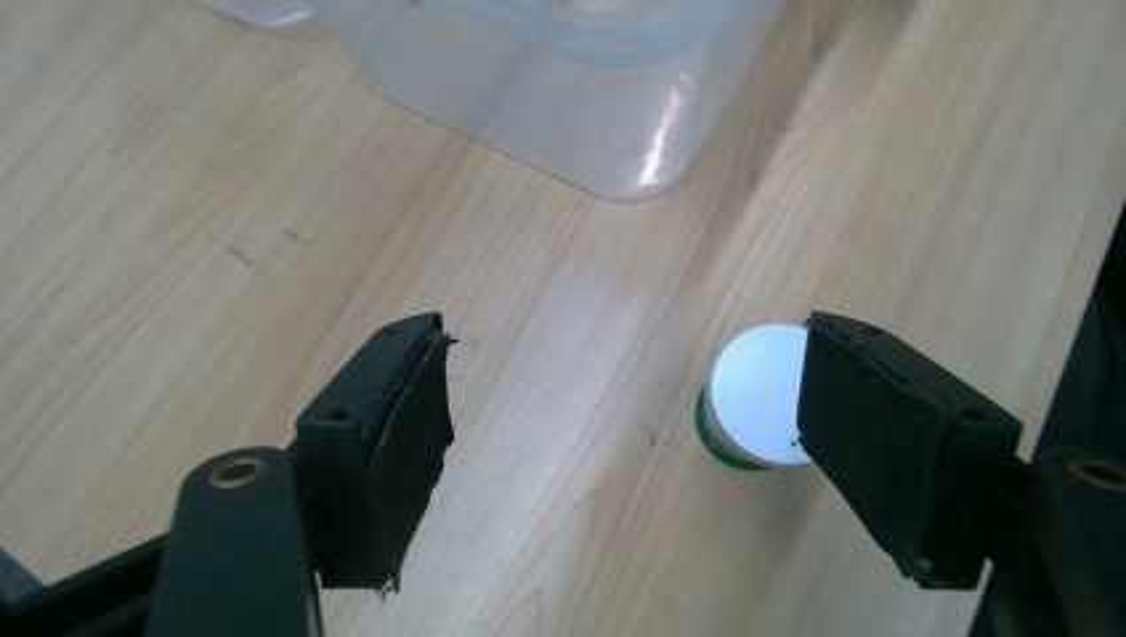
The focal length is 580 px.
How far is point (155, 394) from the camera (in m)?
0.245
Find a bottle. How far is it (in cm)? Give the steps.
Position in the image: (755, 399)
Endpoints: (750, 330), (753, 468)
Size in the image = √((753 - 750)² + (468 - 330)²) = 138 px
Physical size ≈ 3.9 cm
Depth = focal length · physical size / size in the image = 580 · 3.9 / 138 = 16.4 cm
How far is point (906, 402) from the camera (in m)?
0.076
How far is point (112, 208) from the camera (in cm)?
27.7
